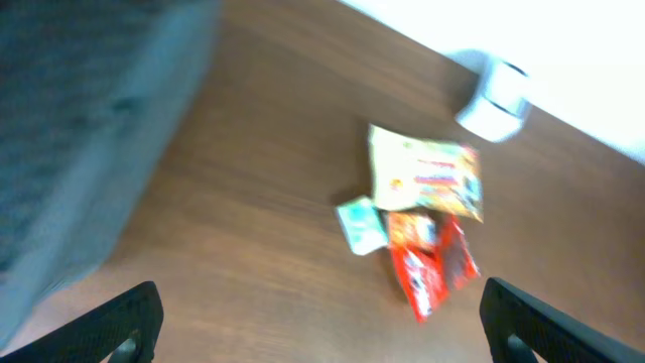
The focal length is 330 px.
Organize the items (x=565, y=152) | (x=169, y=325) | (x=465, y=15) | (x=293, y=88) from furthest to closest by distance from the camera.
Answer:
(x=565, y=152), (x=465, y=15), (x=293, y=88), (x=169, y=325)

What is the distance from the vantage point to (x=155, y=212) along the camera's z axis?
425 millimetres

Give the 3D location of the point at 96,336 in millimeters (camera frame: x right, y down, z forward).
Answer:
(-48, 33, 69)

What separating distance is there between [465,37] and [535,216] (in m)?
0.375

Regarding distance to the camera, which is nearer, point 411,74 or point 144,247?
point 144,247

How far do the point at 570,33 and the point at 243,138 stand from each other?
586mm

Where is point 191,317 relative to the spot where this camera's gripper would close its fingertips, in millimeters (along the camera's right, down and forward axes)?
(-165, 136, 315)

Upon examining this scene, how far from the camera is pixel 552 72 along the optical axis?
0.641 meters

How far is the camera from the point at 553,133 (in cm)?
71.9

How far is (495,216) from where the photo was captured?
1.993 feet

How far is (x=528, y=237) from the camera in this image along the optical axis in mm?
623

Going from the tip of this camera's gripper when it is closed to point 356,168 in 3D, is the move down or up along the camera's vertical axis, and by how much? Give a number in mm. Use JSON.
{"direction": "up", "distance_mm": 55}

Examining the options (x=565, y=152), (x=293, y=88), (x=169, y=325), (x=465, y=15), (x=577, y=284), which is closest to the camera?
(x=169, y=325)

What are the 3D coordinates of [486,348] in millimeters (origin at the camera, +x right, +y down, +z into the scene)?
(269, 275, 536)

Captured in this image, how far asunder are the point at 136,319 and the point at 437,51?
0.711 meters

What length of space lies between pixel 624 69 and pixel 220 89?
722 millimetres

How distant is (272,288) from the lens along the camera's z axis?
45.0 cm

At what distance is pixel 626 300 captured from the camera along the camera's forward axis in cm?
66.8

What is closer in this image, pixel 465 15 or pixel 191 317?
pixel 191 317

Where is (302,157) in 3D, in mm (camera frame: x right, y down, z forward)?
(-32, -38, 510)

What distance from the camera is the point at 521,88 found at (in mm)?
594

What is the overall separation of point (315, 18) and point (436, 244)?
1.447ft

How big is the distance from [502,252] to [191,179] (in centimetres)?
54.4

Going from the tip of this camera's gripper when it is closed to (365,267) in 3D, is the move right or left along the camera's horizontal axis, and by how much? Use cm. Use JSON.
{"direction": "right", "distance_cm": 6.5}

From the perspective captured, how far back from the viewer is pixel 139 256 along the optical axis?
1.335 ft

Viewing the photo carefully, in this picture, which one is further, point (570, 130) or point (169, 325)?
point (570, 130)

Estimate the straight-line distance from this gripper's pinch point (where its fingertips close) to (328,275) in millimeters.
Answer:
397
